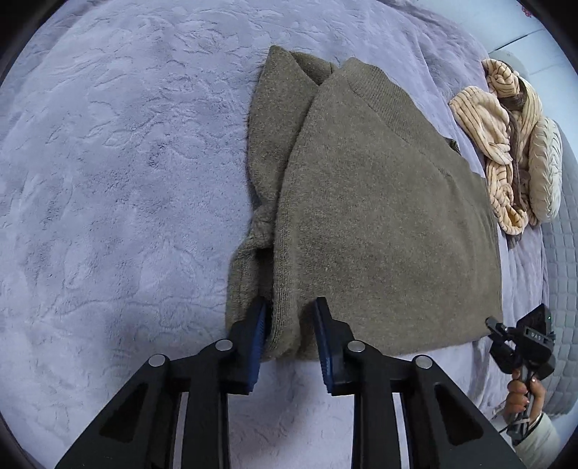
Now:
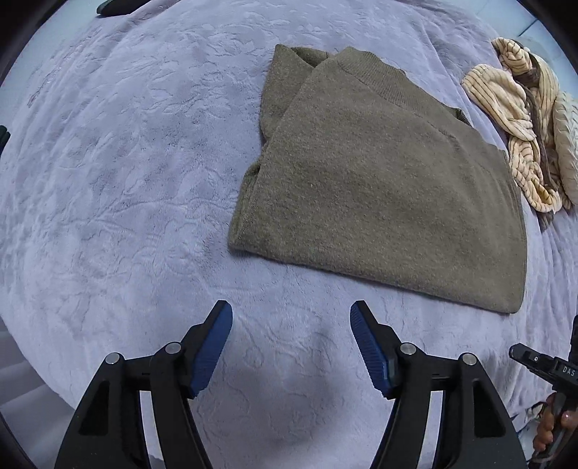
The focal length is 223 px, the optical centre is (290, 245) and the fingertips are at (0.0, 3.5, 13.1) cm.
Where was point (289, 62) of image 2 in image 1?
[288, 75]
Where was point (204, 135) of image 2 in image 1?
[167, 190]
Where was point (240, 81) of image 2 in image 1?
[217, 95]
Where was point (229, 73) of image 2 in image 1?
[202, 81]
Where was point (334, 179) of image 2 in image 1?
[352, 257]
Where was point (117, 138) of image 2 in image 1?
[45, 187]
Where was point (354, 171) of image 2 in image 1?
[371, 242]
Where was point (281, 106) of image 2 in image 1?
[279, 144]
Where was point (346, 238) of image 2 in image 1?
[359, 324]
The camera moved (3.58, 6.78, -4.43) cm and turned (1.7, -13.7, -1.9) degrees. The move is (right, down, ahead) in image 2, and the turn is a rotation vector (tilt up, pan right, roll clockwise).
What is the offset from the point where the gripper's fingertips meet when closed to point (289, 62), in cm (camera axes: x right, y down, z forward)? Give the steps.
Same point in image 1: (288, 75)
Lens distortion: noticeable, but triangulation still works here
With the camera's turn undone = (288, 75) rotated by (-1.7, 13.7, 1.9) degrees = (347, 81)
Parallax in x = 347 - 289 = 58 px
Pixels from centre = 347 - 290 = 57 px
Depth = (focal length · move right - pixels from centre · move ahead) / parallax = (223 · 3.58 - 57 · (-4.43)) / 58 = (798.34 - (-252.51)) / 58 = 1050.85 / 58 = 18.1 cm
Right of the camera ≈ -0.1 cm
Down from the camera ≈ -19.8 cm
Offset = (right, down, depth) - fingertips = (-0.1, -19.8, 18.1) - (0.0, 3.5, 13.1) = (-0.1, -23.3, 5.0) cm
Between the fingers? no
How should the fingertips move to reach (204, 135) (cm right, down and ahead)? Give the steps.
Same point in image 1: (167, 190)
Lens distortion: too large to triangulate
Estimated depth ≈ 17.4 cm
Right of the camera ≈ -7.9 cm
Down from the camera ≈ -10.0 cm
Offset = (right, down, depth) - fingertips = (-7.9, -10.0, 17.4) - (0.0, 3.5, 13.1) = (-7.9, -13.5, 4.3) cm
Between the fingers? no
